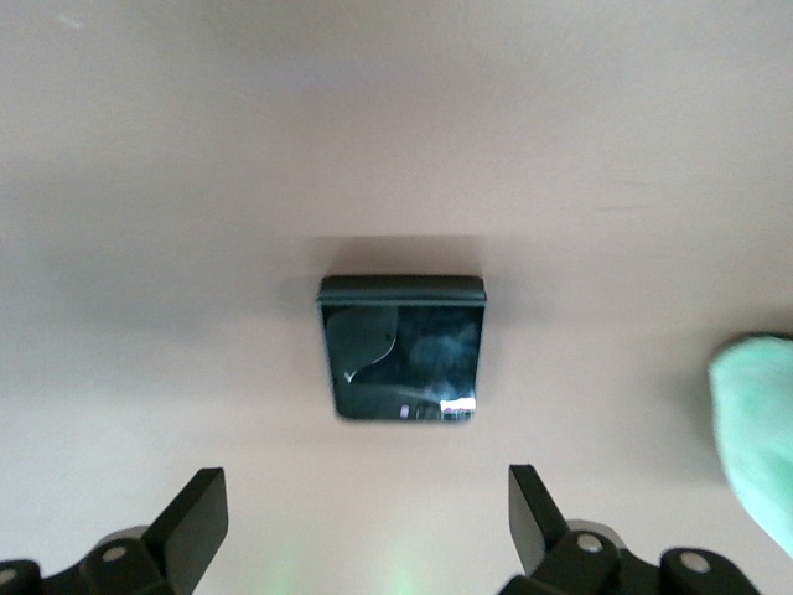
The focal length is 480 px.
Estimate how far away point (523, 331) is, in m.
0.227
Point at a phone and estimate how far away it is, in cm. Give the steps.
Location: (402, 351)
Opposite edges: (326, 348), (478, 348)
Size in the image = 478 − 326 = 152 px
Real size ≈ 6.9 cm
Distance from the camera = focal length × real size / size in the image = 480 × 6.9 / 152 = 21.8 cm
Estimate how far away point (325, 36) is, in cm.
15.5
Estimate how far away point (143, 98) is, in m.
0.168
